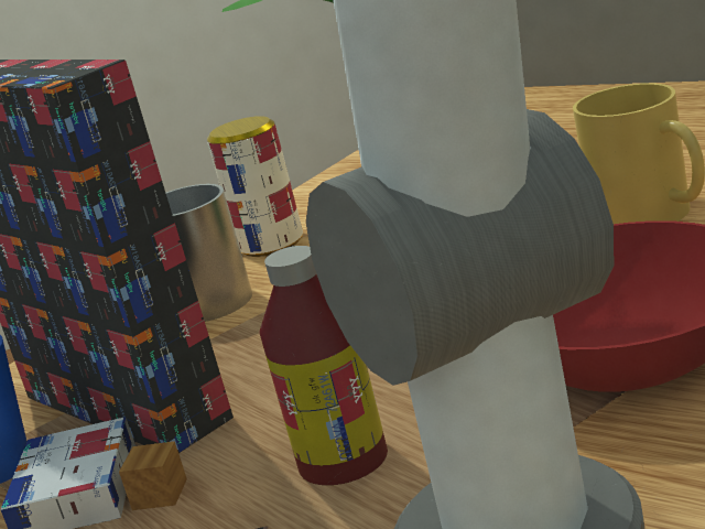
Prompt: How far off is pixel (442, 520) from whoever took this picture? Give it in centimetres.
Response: 60.8 cm

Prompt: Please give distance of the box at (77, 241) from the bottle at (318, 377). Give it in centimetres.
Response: 19.5 cm

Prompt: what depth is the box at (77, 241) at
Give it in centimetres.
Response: 79.3 cm

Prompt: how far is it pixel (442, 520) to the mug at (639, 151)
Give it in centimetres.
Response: 46.9 cm

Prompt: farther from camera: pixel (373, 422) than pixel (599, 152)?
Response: Nope

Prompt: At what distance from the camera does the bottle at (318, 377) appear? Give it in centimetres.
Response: 72.2 cm

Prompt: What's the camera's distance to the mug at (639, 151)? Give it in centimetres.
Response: 97.7 cm

